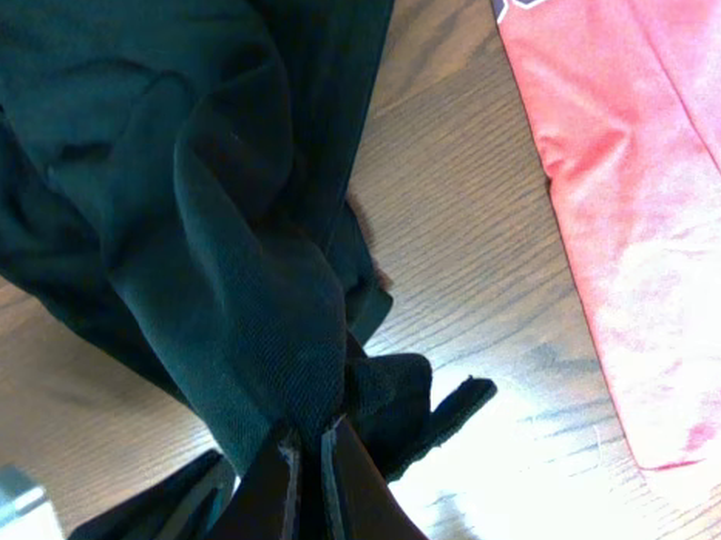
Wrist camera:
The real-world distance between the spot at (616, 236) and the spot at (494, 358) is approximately 10.6 cm.
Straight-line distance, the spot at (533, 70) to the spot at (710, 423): 25.2 cm.
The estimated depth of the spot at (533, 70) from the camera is 31.1 cm.
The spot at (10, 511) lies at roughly 15.9 cm from the camera.
